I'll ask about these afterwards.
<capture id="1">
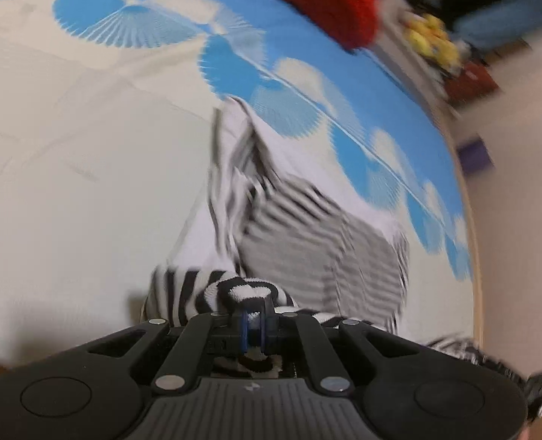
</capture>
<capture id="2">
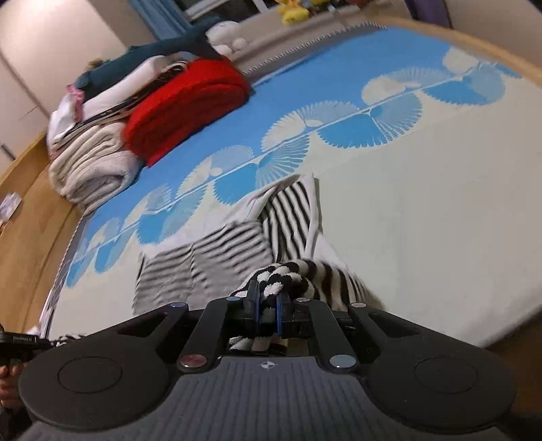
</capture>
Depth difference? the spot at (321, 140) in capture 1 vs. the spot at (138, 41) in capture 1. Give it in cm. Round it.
19cm
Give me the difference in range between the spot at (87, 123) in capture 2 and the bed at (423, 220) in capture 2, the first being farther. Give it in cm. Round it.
59cm
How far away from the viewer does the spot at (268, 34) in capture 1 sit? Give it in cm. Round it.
52cm
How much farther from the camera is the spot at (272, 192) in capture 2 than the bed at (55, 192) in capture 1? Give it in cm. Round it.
25cm
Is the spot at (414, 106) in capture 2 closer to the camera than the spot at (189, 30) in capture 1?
No
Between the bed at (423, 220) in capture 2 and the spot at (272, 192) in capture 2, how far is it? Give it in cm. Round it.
27cm
